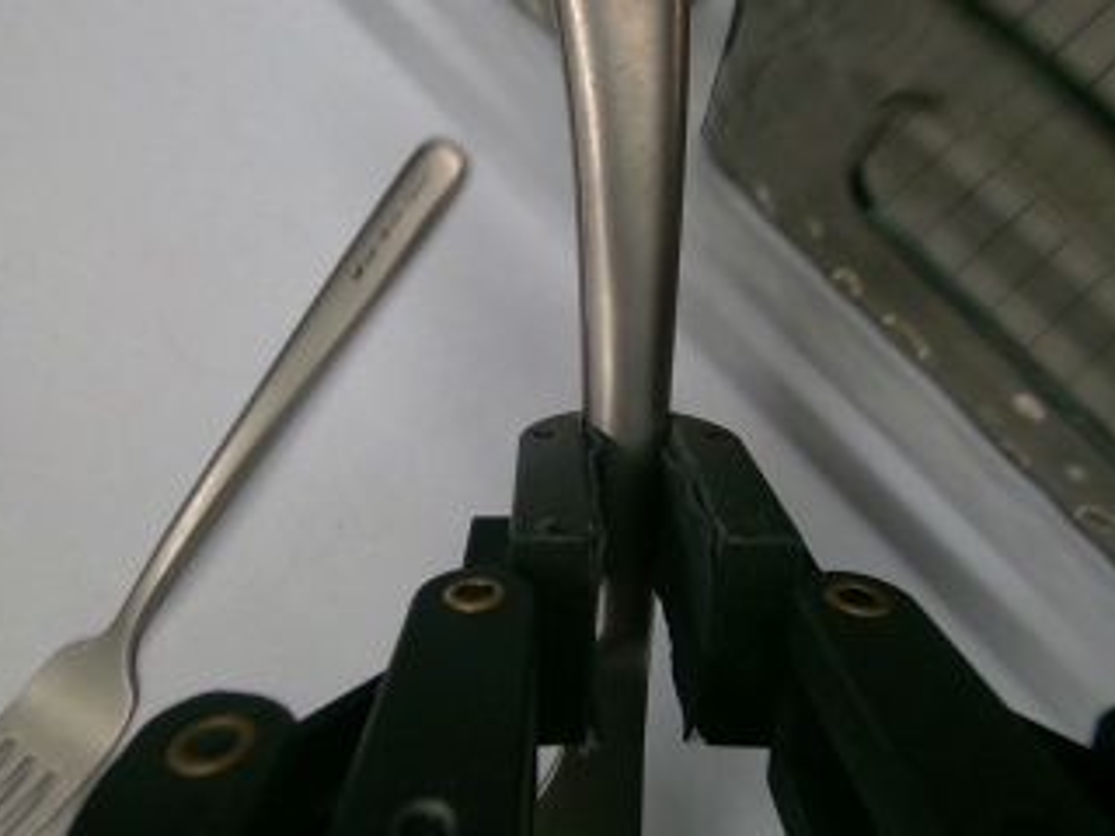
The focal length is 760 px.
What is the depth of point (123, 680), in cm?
15.7
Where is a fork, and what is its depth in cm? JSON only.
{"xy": [5, 788], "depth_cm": 15.5}
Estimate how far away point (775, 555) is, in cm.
7.1
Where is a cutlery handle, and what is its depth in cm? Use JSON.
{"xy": [426, 182], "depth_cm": 16.8}
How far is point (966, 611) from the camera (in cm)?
14.6
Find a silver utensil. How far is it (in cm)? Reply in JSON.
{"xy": [625, 50], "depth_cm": 7.8}
